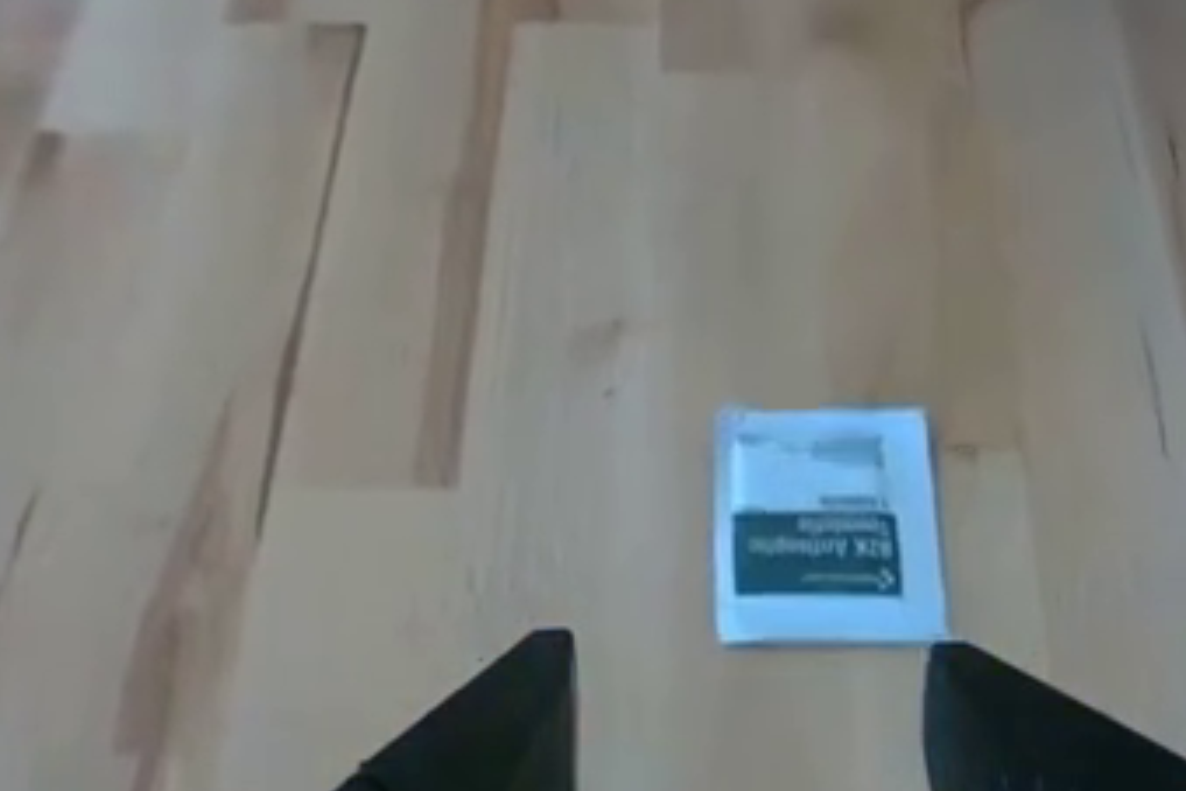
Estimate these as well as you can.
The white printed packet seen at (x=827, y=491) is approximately 0.050 metres in width.
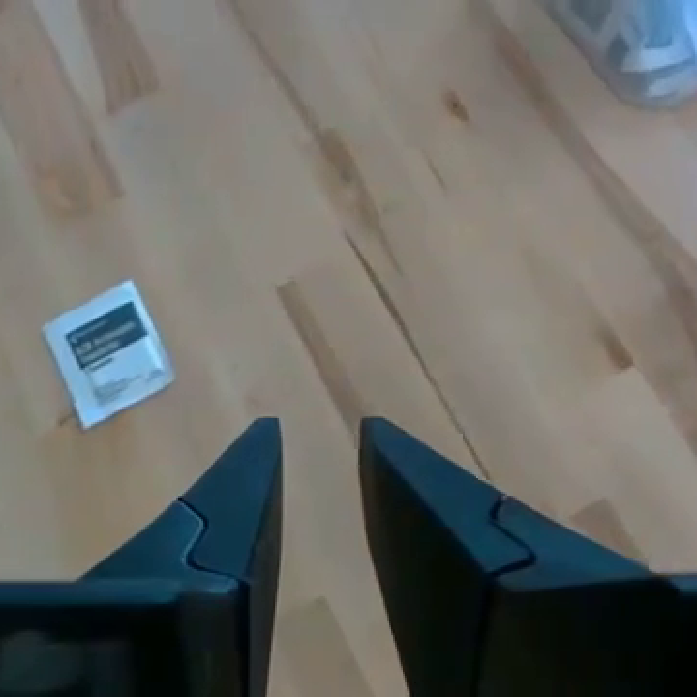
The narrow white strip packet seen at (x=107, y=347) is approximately 0.050 metres in width.
